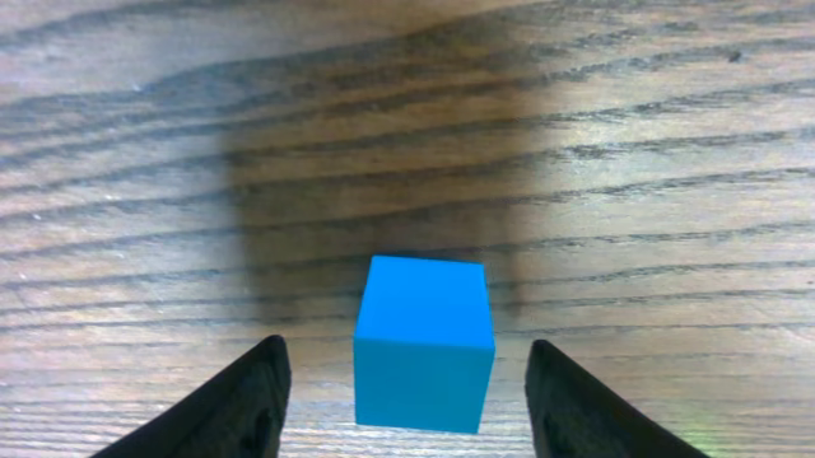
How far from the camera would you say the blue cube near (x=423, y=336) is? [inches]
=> 2.9 in
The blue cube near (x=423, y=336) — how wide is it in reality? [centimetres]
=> 2.5 cm
